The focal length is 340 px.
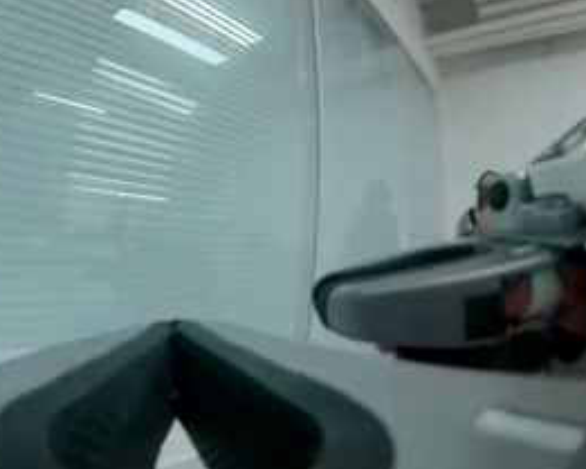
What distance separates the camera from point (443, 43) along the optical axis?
360.9 cm

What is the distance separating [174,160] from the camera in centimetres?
82.4

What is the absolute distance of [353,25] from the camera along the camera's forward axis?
1.848m

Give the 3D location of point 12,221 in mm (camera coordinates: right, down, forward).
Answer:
(-518, -3, 494)

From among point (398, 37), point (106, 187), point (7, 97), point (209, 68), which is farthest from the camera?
point (398, 37)

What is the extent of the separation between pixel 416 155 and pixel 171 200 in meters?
2.502

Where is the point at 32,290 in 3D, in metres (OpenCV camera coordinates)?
(-0.498, 0.139, 0.547)

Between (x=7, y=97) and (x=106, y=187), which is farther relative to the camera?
(x=106, y=187)

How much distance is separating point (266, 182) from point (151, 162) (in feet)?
1.544

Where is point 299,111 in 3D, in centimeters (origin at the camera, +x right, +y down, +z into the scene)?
(4.5, -48.0, 132.8)

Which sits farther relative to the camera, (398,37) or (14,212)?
(398,37)

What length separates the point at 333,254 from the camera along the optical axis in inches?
63.53

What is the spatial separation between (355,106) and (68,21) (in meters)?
1.529

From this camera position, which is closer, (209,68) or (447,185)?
(209,68)

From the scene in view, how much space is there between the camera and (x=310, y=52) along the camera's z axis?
4.589ft

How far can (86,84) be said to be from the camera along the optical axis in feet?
1.928

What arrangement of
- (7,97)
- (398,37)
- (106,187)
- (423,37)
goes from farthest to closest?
1. (423,37)
2. (398,37)
3. (106,187)
4. (7,97)

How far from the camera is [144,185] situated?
755 mm

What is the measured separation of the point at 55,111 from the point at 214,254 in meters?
0.598

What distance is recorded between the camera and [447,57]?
3954mm

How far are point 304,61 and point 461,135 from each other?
3189 millimetres

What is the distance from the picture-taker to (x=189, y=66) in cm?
84.2

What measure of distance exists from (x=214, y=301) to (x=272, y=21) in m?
1.040
